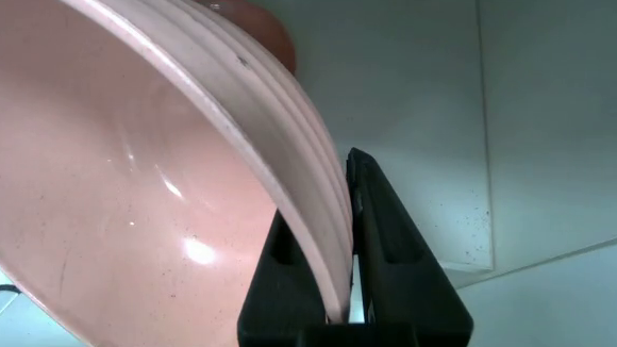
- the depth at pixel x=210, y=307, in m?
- About 0.160 m
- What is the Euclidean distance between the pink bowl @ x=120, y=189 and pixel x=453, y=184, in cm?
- About 20.8 cm
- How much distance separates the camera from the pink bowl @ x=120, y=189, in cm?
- About 16.5 cm
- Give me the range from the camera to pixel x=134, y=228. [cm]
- About 16.6 cm
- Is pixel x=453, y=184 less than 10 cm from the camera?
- Nope
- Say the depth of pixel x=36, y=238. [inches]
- About 5.9 in
